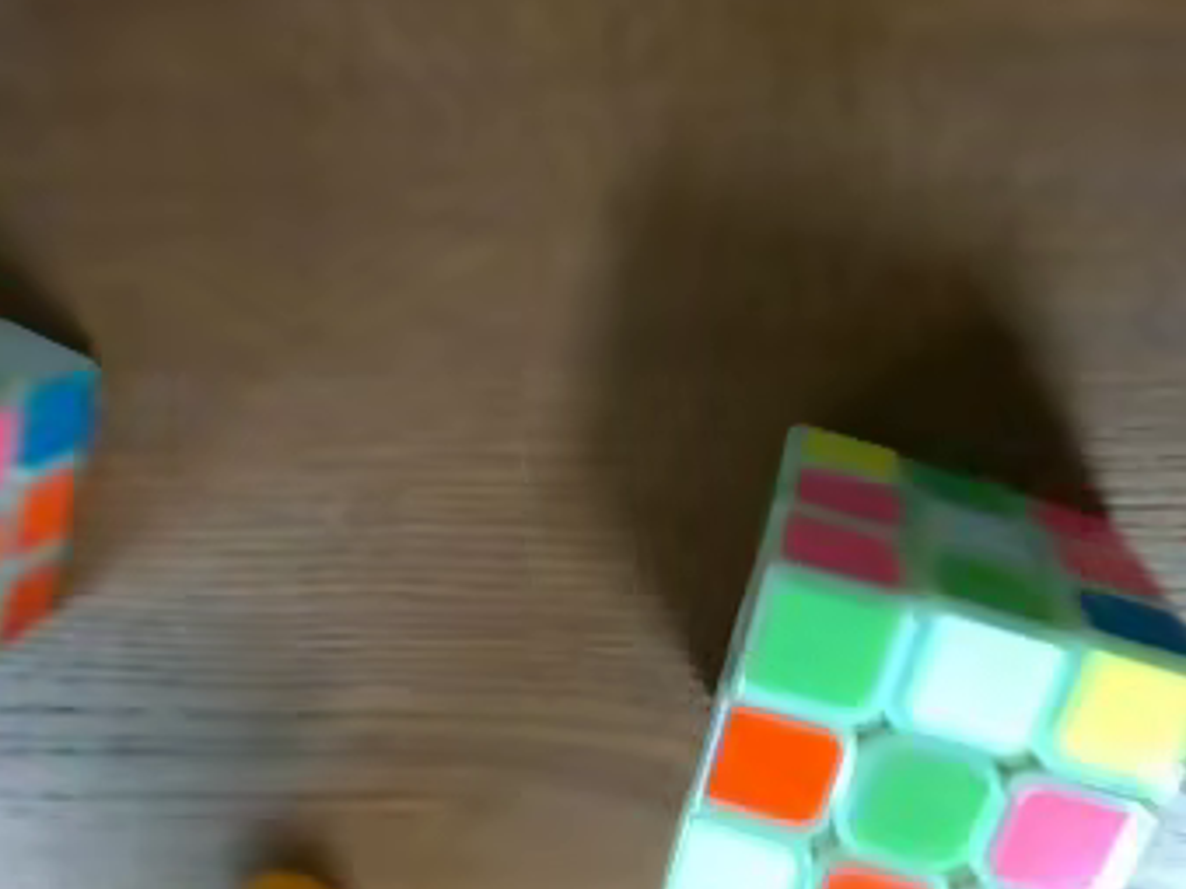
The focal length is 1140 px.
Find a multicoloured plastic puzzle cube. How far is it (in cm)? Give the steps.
Pixel: (967, 691)
Edges: (729, 667), (1168, 798)
Span in pixels = √((1168 − 729)² + (798 − 667)²) = 458 px
True span ≈ 5.6 cm
Depth = focal length × true span / span in pixels = 1140 × 5.6 / 458 = 13.9 cm
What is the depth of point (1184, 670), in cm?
13.4
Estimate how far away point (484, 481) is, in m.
0.20
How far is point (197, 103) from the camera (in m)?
0.18
